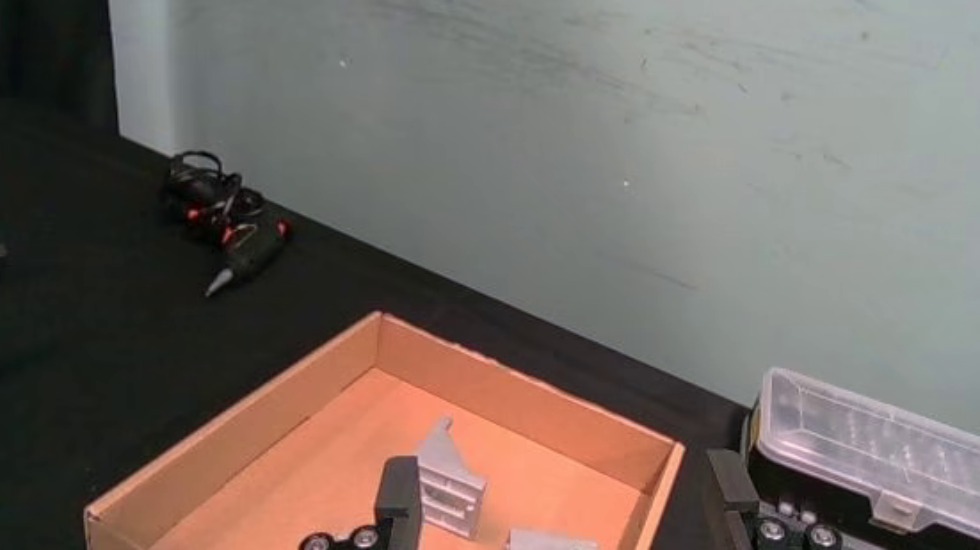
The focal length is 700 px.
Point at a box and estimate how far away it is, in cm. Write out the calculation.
Position in the image: (192, 541)
Edges: (86, 531), (662, 438)
Apparent size = √((662 − 86)² + (531 − 438)²) = 583 px
Physical size ≈ 27.7 cm
Depth = focal length × physical size ÷ apparent size = 700 × 27.7 ÷ 583 = 33.3 cm
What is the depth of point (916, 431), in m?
0.423
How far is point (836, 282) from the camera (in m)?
0.706
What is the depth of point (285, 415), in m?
0.374
